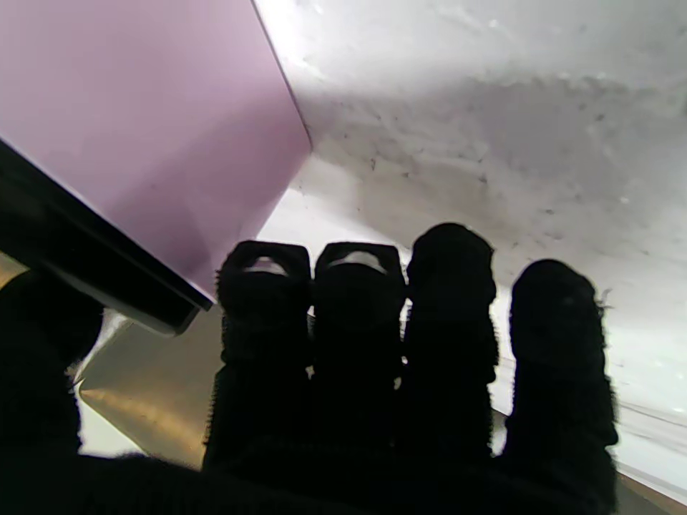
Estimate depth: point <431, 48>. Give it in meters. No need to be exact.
Around 0.08 meters.
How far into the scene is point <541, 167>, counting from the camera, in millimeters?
It's roughly 91 millimeters from the lens.
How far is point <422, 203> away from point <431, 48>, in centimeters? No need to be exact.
About 6 centimeters apart.
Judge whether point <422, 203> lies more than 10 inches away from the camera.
no
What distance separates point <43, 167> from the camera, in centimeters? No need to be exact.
Point <43, 167> sits about 7 centimeters away.
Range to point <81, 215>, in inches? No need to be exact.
Around 3 inches.
